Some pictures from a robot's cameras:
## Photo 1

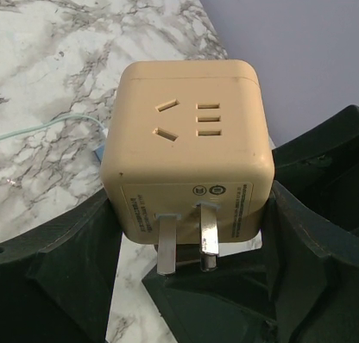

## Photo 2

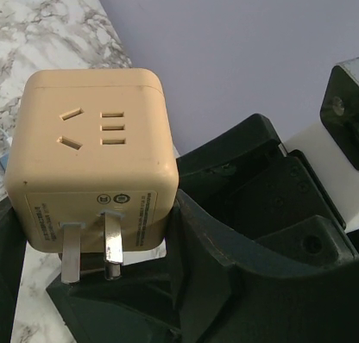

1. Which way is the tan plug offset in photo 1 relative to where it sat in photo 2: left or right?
right
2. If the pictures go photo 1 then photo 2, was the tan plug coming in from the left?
no
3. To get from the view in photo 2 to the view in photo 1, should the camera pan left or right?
left
